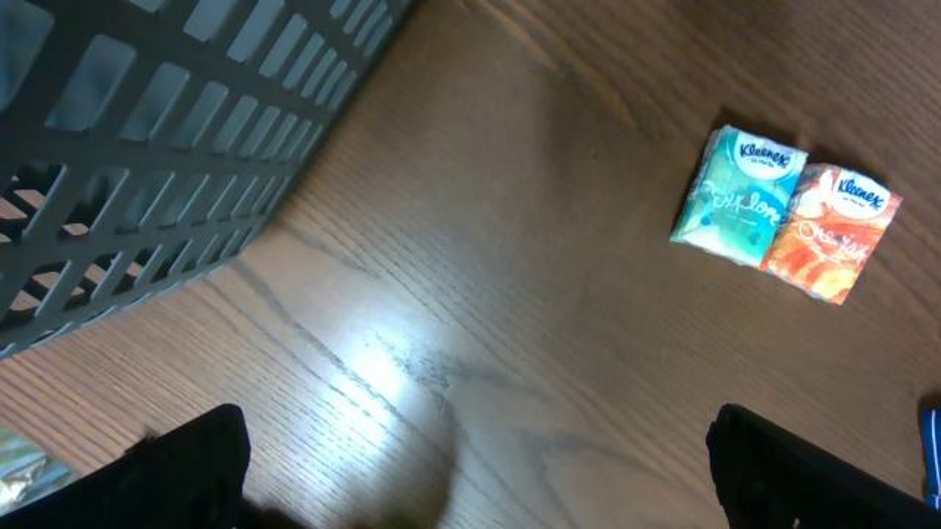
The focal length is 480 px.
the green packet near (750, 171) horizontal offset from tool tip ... right by 16 centimetres
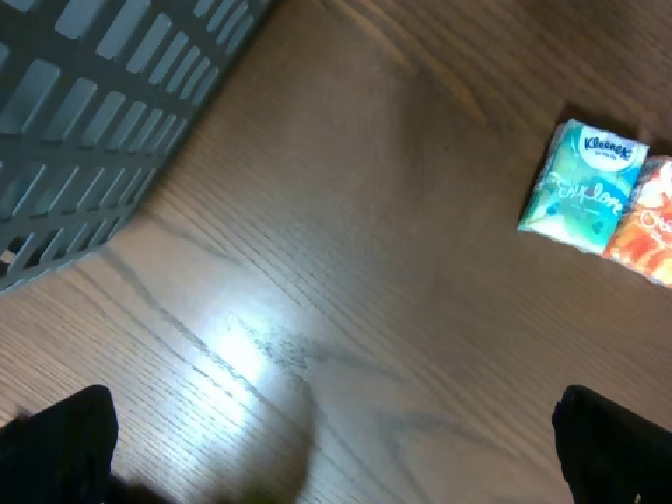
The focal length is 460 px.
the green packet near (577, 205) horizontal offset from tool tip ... right by 15 centimetres
